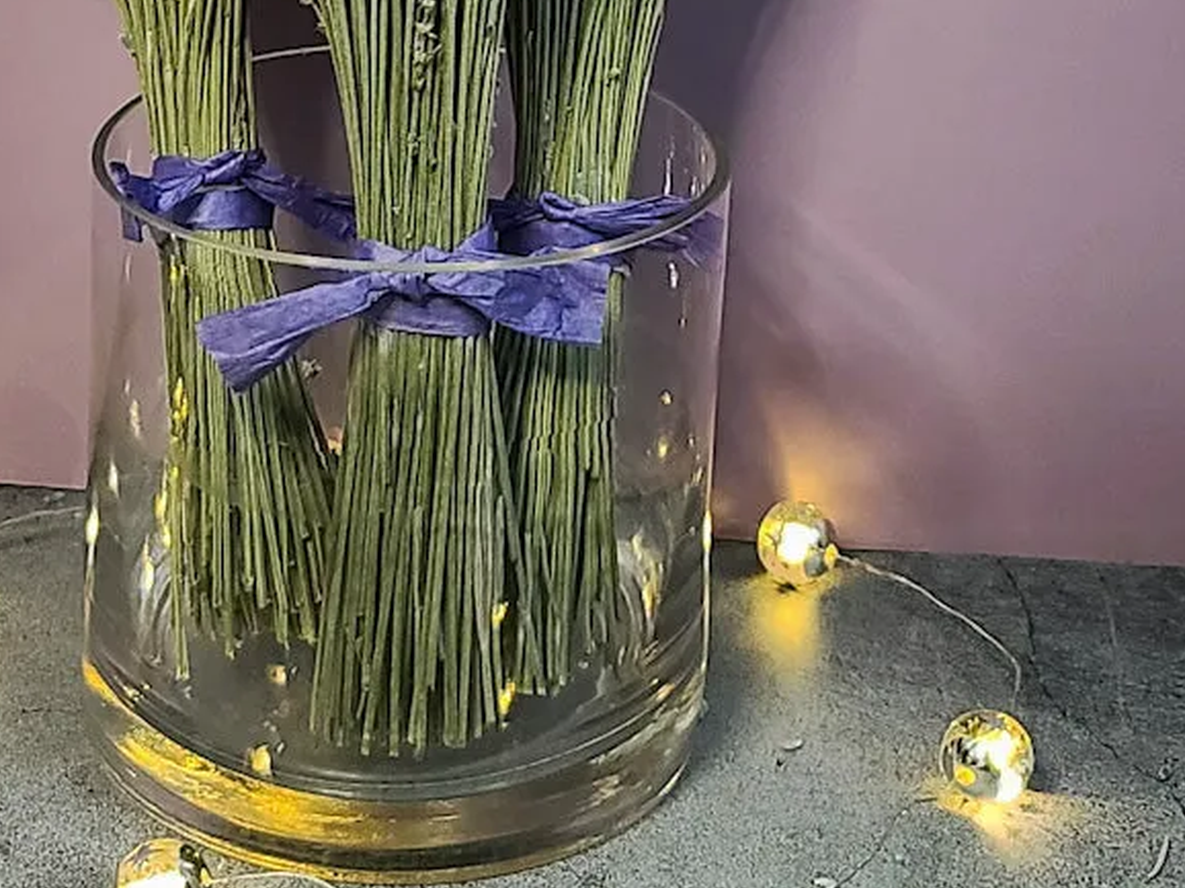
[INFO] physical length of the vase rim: 148 mm.
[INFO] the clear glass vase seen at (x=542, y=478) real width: 148 mm.
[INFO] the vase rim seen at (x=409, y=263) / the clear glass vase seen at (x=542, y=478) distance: 69 mm.
